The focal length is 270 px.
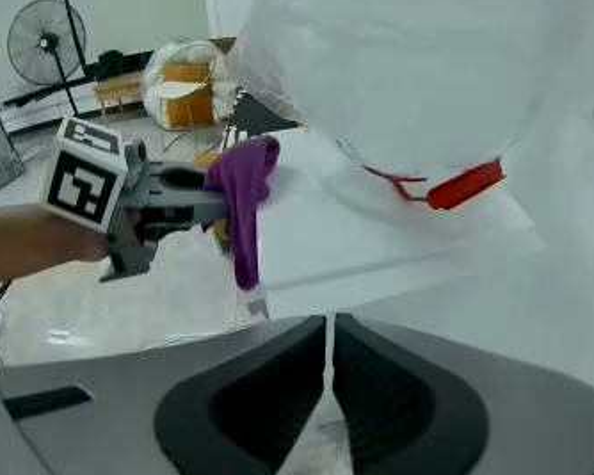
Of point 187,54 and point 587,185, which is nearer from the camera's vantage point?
point 587,185

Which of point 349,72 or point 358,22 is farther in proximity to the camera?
point 349,72

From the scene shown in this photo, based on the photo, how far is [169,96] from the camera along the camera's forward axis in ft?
5.760

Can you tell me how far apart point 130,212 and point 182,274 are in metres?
1.156

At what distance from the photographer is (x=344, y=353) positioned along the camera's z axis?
0.102 m

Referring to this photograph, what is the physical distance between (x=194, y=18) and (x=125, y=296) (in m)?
2.806

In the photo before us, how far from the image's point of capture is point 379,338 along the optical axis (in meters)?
0.087

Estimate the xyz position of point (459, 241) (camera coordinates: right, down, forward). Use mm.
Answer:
(143, 7, 213)

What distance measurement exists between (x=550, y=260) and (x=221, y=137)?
2.348 metres

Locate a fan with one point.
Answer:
[48, 43]

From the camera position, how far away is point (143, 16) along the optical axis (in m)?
2.229

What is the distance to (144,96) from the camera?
2152 millimetres

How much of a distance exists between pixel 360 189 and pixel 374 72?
12.8 cm

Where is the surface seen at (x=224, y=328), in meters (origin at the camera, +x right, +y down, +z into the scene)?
(-0.298, 0.376, 1.114)

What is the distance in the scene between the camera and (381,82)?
12.9cm

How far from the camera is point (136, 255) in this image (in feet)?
0.891

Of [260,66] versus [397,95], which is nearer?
[397,95]

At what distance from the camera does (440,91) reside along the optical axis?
12.0 centimetres
